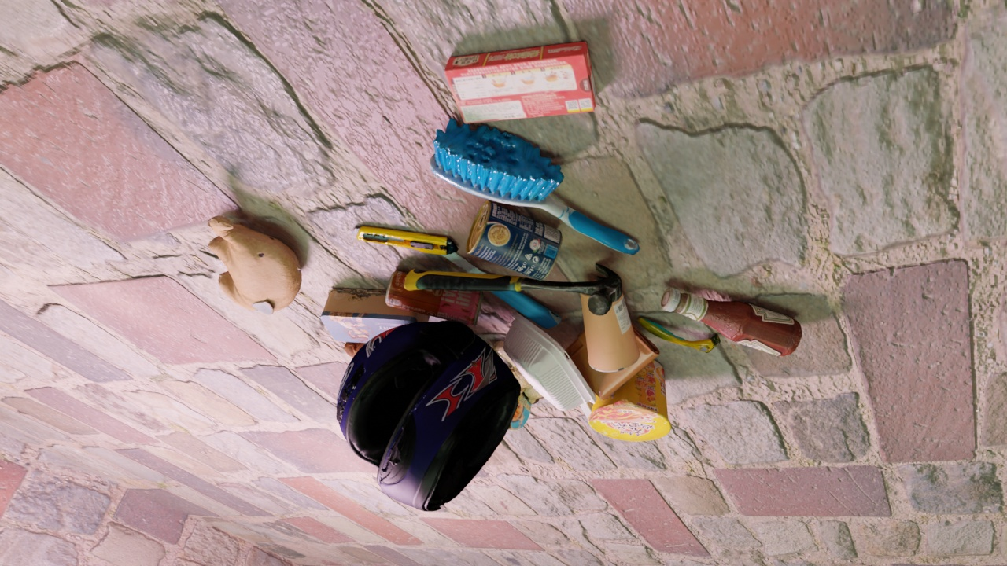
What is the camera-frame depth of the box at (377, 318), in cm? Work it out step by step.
Edges: (320, 319), (428, 319)
Real span parallel to the image plane ~ 18.0 cm
Apparent span = 428 - 320 = 108 px
Focal length ~ 720 px
Depth = focal length * real span / apparent span = 720 * 18.0 / 108 = 120.0 cm
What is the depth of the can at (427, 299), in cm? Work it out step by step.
Edges: (388, 286), (479, 309)
Real span parallel to the image plane ~ 14.8 cm
Apparent span = sqrt((479 - 388)**2 + (309 - 286)**2) = 94 px
Depth = focal length * real span / apparent span = 720 * 14.8 / 94 = 113.4 cm
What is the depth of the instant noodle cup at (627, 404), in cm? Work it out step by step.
Edges: (588, 421), (669, 421)
Real span parallel to the image plane ~ 14.1 cm
Apparent span = 669 - 588 = 81 px
Depth = focal length * real span / apparent span = 720 * 14.1 / 81 = 125.3 cm
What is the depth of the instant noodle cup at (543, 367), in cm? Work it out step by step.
Edges: (512, 322), (593, 403)
Real span parallel to the image plane ~ 18.7 cm
Apparent span = sqrt((593 - 512)**2 + (403 - 322)**2) = 115 px
Depth = focal length * real span / apparent span = 720 * 18.7 / 115 = 117.1 cm
